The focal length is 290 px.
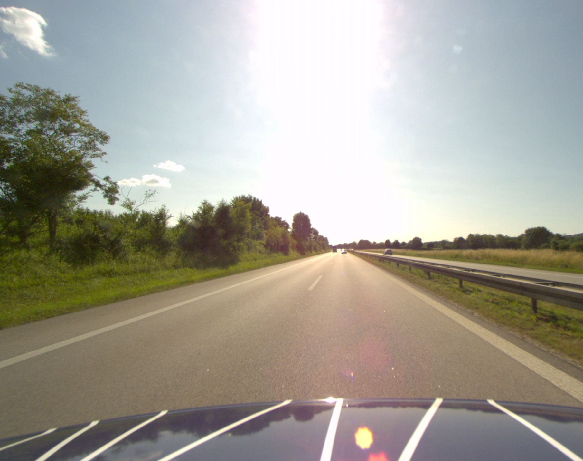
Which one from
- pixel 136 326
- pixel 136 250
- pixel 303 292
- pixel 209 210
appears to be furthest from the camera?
pixel 209 210

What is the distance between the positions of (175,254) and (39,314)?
46.8ft

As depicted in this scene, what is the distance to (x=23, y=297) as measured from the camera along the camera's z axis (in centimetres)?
1177

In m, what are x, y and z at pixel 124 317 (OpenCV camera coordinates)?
(-4.29, 2.35, 8.48)

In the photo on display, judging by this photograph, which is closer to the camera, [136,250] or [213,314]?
[213,314]

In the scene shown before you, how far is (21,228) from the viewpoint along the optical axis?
1388 centimetres

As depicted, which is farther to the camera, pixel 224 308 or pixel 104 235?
pixel 104 235

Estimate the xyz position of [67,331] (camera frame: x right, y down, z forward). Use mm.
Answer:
(-4834, 2279, 7299)

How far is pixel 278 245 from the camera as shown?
54.5m

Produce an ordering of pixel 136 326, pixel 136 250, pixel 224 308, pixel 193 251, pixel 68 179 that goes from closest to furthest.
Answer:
pixel 136 326
pixel 224 308
pixel 68 179
pixel 136 250
pixel 193 251

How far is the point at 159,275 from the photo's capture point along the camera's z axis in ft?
62.6

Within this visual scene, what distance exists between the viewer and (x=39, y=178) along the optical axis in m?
13.4

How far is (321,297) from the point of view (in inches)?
395

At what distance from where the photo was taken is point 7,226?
1531 cm

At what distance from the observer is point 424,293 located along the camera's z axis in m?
9.32

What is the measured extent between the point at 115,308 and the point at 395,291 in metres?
9.21

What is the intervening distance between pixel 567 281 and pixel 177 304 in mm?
17201

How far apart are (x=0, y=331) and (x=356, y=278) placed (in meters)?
12.6

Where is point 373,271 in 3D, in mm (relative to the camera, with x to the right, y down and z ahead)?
(5636, 2763, 18901)

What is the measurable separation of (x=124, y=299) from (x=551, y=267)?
2790 centimetres

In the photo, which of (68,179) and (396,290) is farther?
(68,179)

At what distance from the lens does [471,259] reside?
34.3m

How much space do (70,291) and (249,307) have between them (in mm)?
8646
